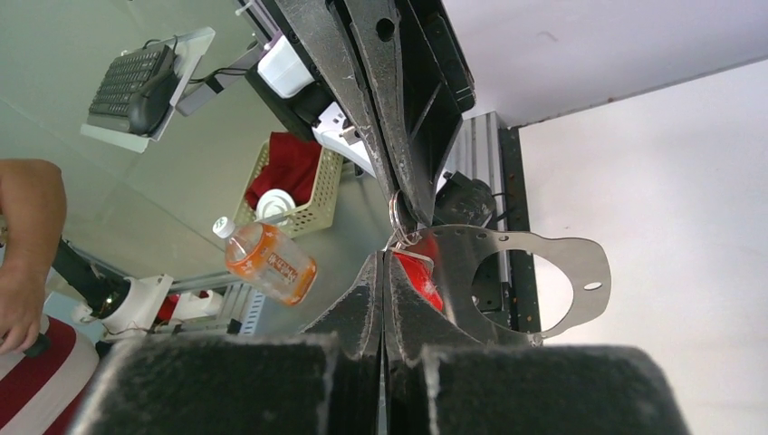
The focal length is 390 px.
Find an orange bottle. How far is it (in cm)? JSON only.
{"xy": [264, 257], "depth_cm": 61.9}
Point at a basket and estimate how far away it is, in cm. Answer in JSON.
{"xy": [311, 217], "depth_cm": 76.7}
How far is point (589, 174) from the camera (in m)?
0.584
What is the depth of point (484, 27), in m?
0.634
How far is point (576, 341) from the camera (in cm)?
46.1
